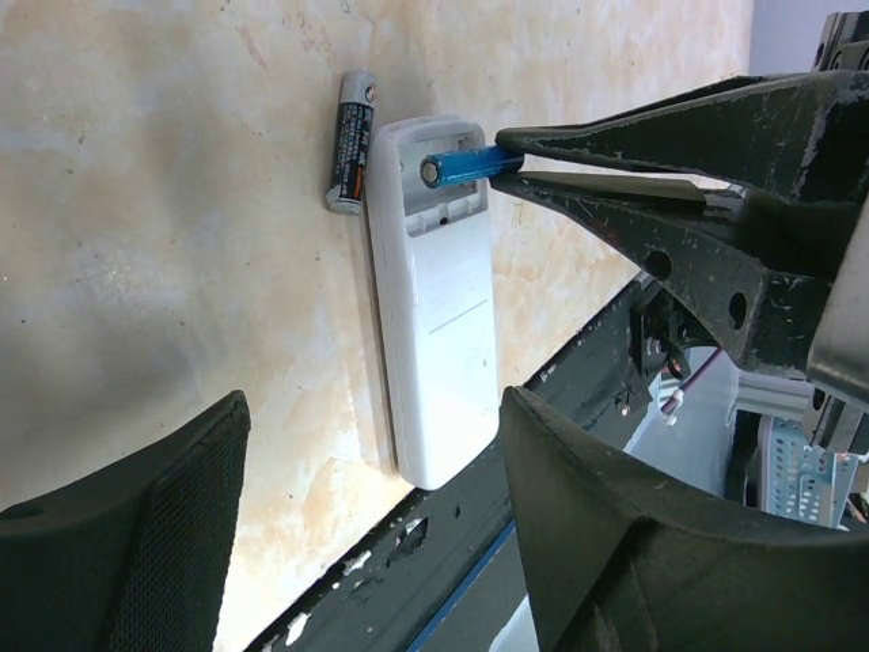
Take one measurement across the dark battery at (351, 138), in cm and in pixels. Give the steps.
Actual size ~ 4.2 cm
Endpoints: (342, 214), (360, 71)
Size in pixels = sqrt((360 - 342)**2 + (214 - 71)**2) = 144 px
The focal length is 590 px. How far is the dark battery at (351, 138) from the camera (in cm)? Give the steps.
Depth = focal length * actual size / size in pixels = 590 * 4.2 / 144 = 17.2 cm
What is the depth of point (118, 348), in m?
0.138
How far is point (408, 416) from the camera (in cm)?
21.1
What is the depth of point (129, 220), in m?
0.135
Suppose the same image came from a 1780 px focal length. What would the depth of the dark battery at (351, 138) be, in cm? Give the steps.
Depth = focal length * actual size / size in pixels = 1780 * 4.2 / 144 = 51.9 cm
